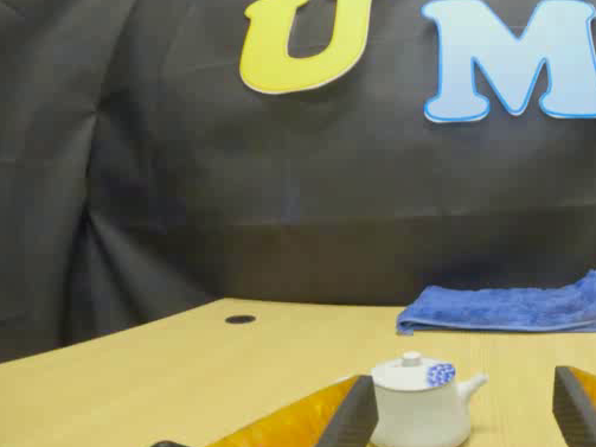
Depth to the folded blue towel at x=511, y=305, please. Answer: About 49.2 cm.
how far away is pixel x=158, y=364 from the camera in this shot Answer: About 48.7 cm.
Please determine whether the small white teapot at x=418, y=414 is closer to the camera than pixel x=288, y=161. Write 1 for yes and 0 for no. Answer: 1
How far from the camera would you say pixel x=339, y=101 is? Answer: About 71.5 cm.
